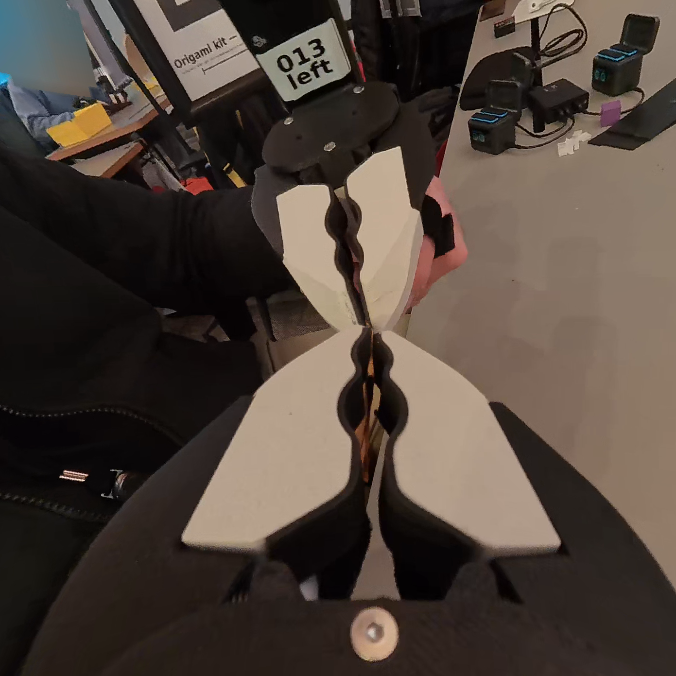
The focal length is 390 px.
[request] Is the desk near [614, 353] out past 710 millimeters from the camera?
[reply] No.
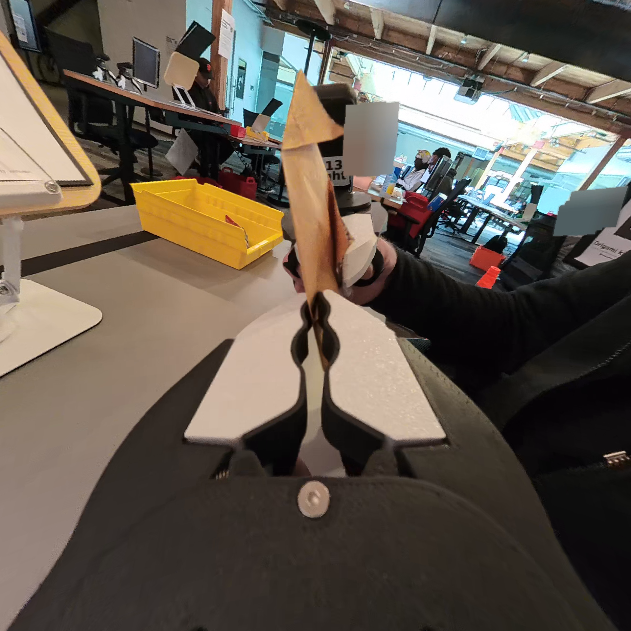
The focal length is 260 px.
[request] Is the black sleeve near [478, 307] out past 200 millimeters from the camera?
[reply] Yes.
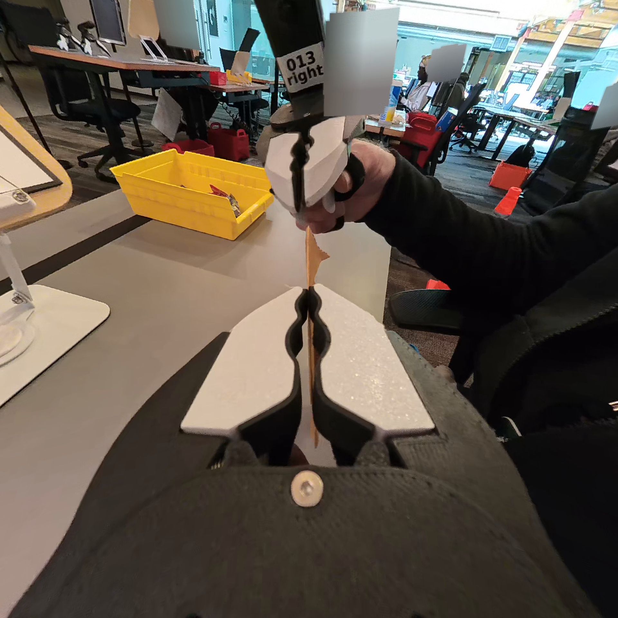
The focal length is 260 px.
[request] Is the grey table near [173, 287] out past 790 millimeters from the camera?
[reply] No.
